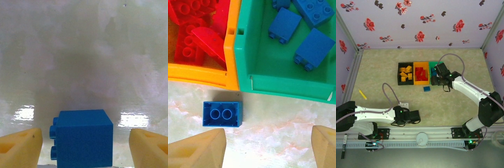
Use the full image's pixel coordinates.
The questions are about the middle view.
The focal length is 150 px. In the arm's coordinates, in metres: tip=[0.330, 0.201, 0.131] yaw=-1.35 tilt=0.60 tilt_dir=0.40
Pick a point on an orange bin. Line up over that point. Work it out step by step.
Orange bin: at (186, 72)
Spot straight below the gripper: (277, 114)
Offset right in the image ≈ -0.107 m
Offset up in the image ≈ 0.055 m
Image right, in the arm's axes = (cos(yaw), sin(yaw)) = (cos(-1.35), sin(-1.35)) = (0.219, -0.976)
Image up, in the arm's axes = (-sin(yaw), cos(yaw)) = (0.976, 0.219)
Move = offset right * image right + offset up * image up = -0.107 * (0.219, -0.976) + 0.055 * (0.976, 0.219) = (0.030, 0.116) m
Target = tip + move = (0.330, 0.201) + (0.030, 0.116) = (0.360, 0.317) m
Distance to move = sqrt(0.030^2 + 0.116^2) = 0.120 m
Lined up to begin with (within 0.02 m)? 0.120 >= 0.02, so no
